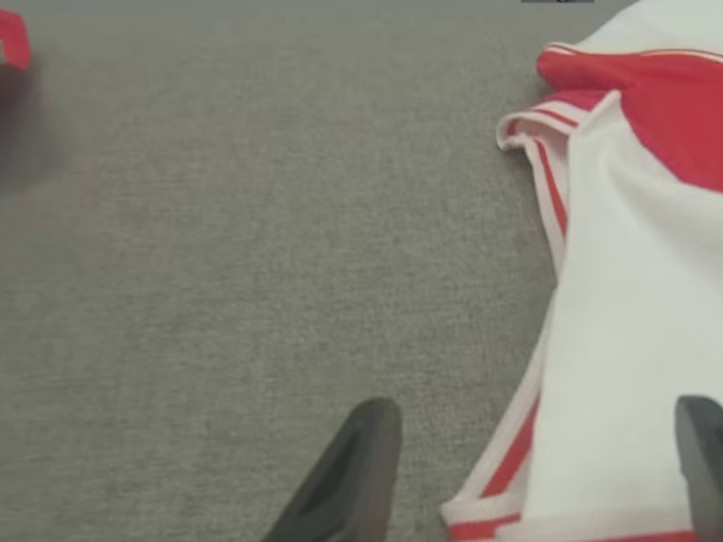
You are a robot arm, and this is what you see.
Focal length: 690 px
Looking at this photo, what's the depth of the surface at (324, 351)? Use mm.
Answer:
169 mm
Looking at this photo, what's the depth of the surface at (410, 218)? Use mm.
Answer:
205 mm
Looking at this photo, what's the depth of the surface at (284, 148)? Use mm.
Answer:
242 mm
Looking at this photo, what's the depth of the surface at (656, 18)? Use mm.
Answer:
279 mm
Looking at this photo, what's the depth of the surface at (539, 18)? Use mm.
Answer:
339 mm
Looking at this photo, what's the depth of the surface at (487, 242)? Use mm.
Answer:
193 mm
